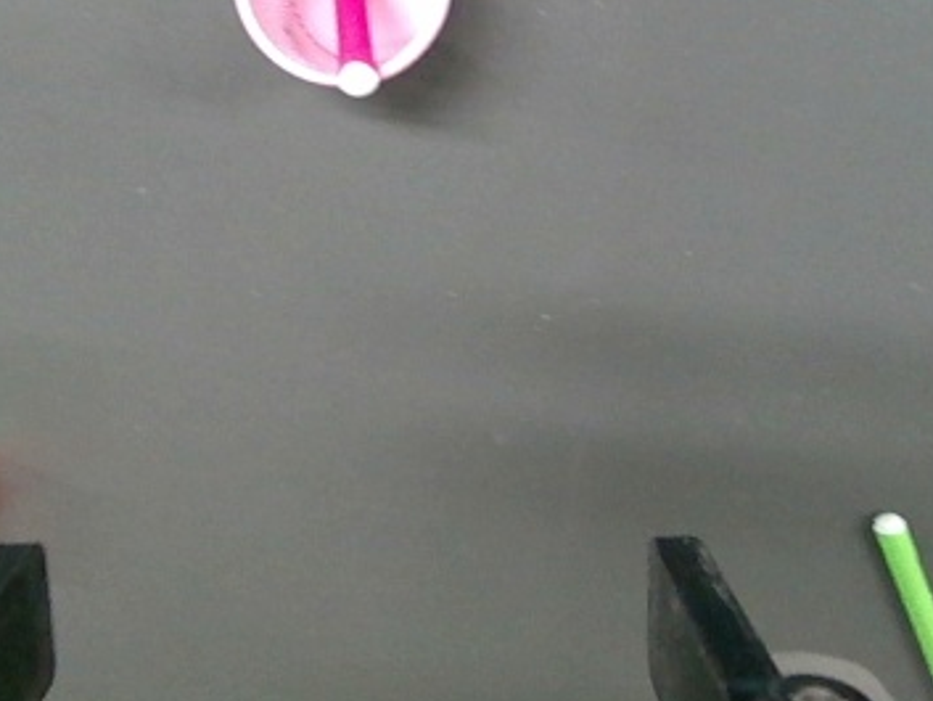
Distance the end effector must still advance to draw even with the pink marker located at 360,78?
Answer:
~0.260 m
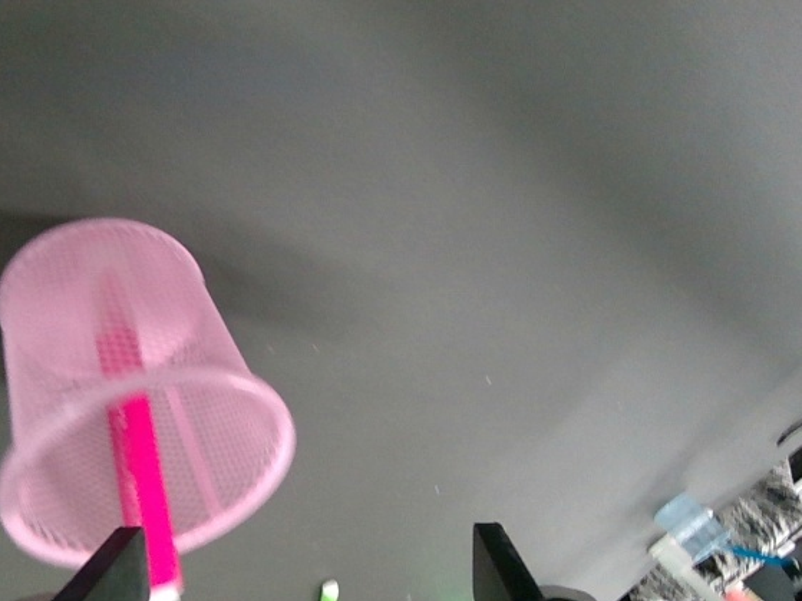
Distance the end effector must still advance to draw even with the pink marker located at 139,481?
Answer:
~0.025 m
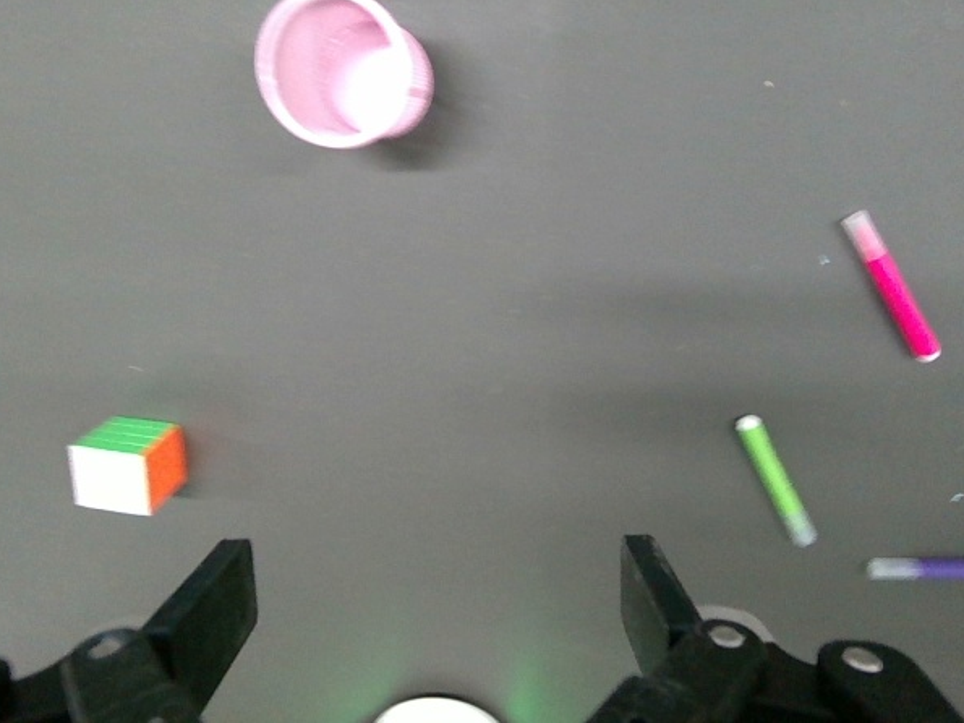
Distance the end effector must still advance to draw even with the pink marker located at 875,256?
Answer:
~0.307 m
